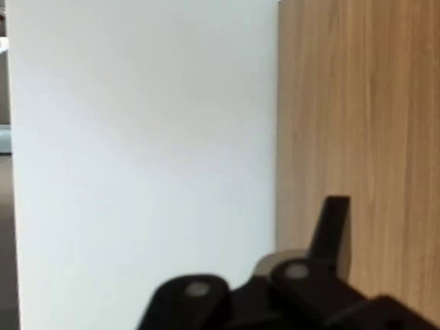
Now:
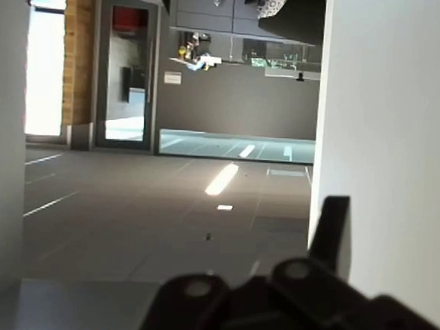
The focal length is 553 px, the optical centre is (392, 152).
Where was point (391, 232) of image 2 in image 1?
[134, 251]
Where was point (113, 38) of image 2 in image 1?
out of view
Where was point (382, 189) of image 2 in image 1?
[115, 201]
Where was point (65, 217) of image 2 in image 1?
out of view
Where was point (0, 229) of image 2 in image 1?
out of view
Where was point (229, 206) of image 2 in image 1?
hidden
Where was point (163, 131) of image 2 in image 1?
out of view
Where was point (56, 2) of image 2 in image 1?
out of view
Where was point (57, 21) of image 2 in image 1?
out of view
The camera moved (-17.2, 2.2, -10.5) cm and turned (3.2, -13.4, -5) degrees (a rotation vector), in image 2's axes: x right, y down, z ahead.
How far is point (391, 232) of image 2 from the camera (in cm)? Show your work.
Match in image 1: (134, 251)
Lens distortion: small
Corrected for the turn = (134, 251) rotated by (-3.2, 13.4, 5) degrees = (268, 258)
Shift in x = 268 - 391 = -123 px
Pixels from centre = 268 - 392 = -124 px
Depth = (focal length · move right - pixels from centre · move ahead) / shift = (553 · (-17.2) - (-124) · (-10.5)) / (-123) = (-9511.6 - 1302) / (-123) = -10813.6 / (-123) = 87.9 cm
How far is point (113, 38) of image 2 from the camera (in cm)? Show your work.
Match in image 1: out of view, so can't triangulate
Depth ≈ 728.6 cm
